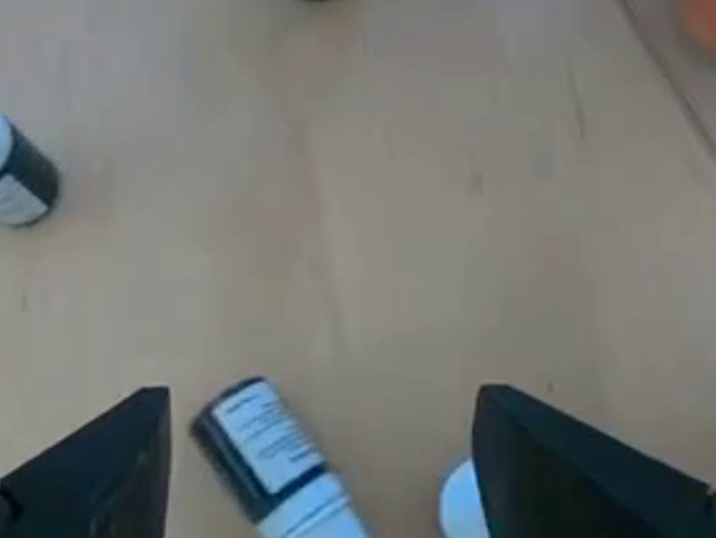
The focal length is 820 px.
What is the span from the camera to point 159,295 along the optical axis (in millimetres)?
180

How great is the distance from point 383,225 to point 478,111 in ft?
0.109

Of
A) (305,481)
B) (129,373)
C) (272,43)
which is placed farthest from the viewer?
(272,43)

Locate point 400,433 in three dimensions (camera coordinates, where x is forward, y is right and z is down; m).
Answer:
(0.165, 0.008, 0.033)

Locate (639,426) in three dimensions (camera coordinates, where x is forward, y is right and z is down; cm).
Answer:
(16.2, 5.2, 3.0)

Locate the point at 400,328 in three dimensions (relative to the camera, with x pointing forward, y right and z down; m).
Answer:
(0.172, 0.008, 0.012)

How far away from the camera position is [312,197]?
184 millimetres

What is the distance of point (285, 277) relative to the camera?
7.02 inches

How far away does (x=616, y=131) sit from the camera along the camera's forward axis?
18.1cm

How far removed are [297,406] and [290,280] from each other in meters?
0.028

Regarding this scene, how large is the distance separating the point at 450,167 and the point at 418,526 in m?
0.076

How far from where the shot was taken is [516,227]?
0.579 feet

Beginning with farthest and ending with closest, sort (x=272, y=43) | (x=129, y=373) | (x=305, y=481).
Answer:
(x=272, y=43) > (x=129, y=373) > (x=305, y=481)

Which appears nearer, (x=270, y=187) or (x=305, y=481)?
(x=305, y=481)

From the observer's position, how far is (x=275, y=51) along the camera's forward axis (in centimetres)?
19.6

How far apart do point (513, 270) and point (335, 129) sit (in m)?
0.051

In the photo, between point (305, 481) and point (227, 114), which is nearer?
point (305, 481)

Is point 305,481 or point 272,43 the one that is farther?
point 272,43

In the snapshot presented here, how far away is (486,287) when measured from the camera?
173mm

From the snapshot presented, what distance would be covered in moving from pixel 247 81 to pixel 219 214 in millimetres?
34

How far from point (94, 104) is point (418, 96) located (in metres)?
0.080

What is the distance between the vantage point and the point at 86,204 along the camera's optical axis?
7.46 inches

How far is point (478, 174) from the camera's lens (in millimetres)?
181
